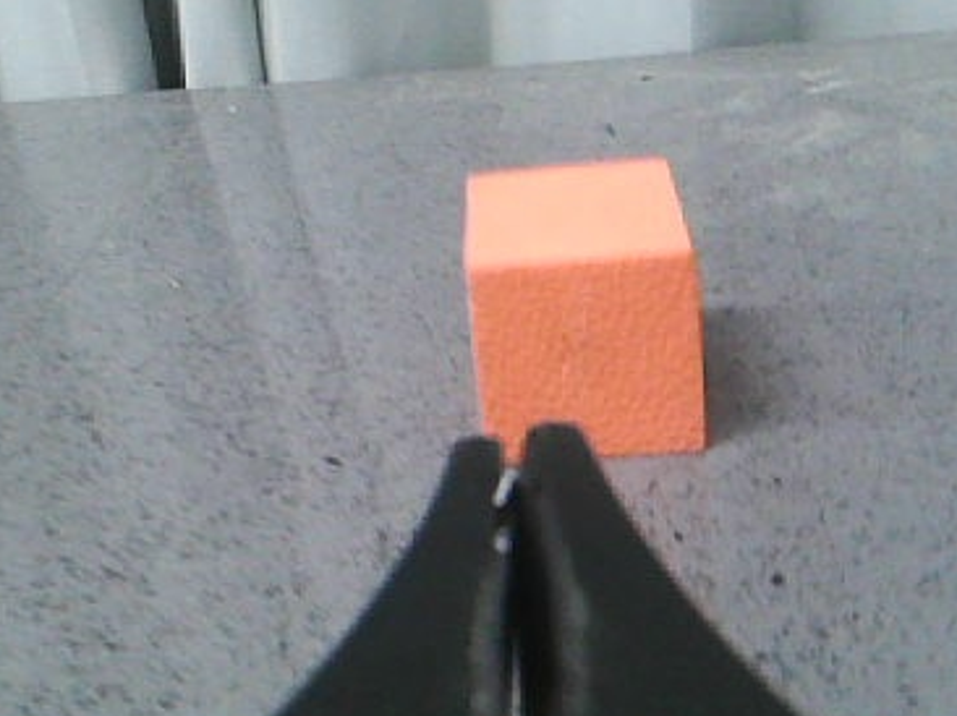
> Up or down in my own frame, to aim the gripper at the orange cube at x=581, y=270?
Down
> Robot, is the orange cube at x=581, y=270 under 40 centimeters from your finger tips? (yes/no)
Yes
